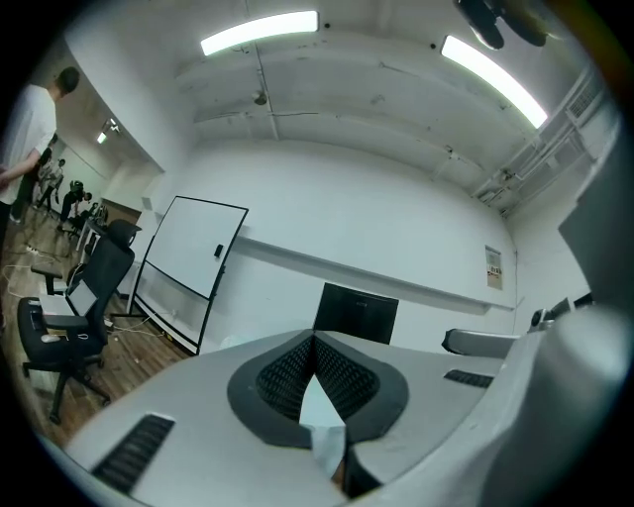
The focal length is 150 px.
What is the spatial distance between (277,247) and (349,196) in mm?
900

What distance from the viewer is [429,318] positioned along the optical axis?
123.7cm

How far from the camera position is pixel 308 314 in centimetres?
131.2

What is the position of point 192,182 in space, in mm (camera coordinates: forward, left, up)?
(1667, 1794, 1031)

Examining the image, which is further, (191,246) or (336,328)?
(191,246)

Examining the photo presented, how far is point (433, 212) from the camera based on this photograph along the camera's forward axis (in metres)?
1.447

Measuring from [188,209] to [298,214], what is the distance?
49.40 inches

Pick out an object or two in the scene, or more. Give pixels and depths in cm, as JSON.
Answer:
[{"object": "black box", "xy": [356, 314], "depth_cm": 70.0}]

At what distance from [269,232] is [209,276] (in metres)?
0.679

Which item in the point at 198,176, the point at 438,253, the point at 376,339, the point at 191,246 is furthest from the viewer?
the point at 198,176

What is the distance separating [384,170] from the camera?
162.0 cm

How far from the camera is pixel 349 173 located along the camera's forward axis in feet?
5.250

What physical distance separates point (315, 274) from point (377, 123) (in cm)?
178.3

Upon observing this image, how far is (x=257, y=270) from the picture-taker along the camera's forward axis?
1440 millimetres

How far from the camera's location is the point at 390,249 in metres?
1.327

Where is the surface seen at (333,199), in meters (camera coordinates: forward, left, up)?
(1.493, -0.167, 0.566)

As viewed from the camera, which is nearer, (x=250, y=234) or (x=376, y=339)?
(x=376, y=339)

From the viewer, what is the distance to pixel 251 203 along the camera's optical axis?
150.4 centimetres
